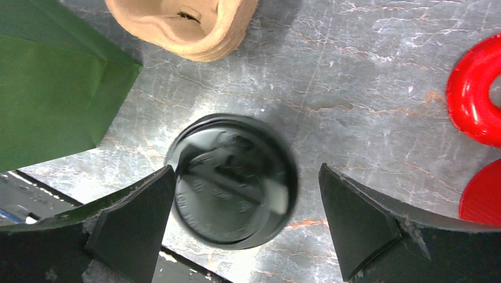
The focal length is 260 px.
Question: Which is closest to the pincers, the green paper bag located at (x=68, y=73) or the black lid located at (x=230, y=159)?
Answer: the black lid

